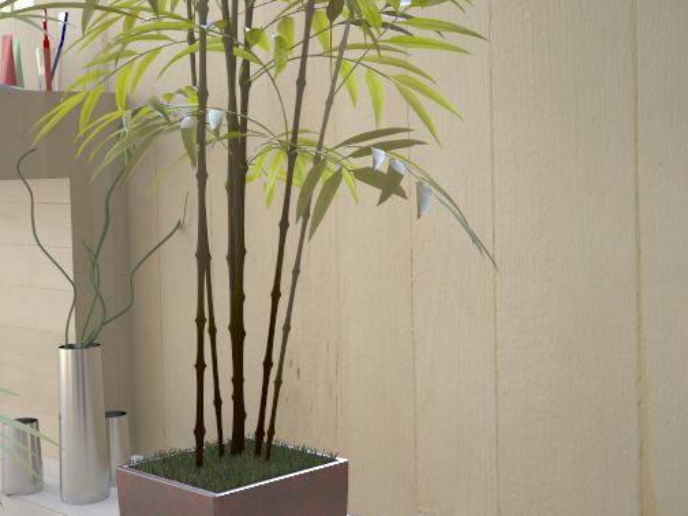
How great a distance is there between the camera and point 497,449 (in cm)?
189

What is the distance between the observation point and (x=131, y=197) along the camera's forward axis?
2.59 m

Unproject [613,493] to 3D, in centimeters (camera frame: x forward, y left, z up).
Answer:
(174, -39, -34)

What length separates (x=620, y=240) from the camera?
169 centimetres

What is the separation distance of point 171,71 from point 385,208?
66cm

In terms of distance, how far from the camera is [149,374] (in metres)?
2.60

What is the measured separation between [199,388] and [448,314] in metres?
0.62

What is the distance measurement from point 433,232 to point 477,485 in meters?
0.41

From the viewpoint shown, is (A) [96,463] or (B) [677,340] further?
(A) [96,463]

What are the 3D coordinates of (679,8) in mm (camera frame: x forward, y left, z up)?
(1590, -451, 336)

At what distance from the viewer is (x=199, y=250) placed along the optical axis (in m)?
1.39

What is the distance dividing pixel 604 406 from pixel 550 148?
0.39m

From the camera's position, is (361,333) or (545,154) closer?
(545,154)

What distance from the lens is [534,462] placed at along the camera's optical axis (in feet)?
6.04

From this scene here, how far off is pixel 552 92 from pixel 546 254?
24 cm

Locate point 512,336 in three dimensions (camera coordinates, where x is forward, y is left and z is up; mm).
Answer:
(1852, -260, -121)

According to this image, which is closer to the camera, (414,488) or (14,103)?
(414,488)

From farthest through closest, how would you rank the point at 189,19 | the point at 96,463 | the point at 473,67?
the point at 96,463
the point at 473,67
the point at 189,19

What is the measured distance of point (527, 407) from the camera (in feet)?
6.04

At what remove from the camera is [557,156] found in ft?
5.78

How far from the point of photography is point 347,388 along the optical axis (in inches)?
84.2

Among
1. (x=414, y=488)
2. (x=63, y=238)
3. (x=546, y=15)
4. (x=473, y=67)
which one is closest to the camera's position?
(x=546, y=15)

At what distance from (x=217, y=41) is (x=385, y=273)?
708mm
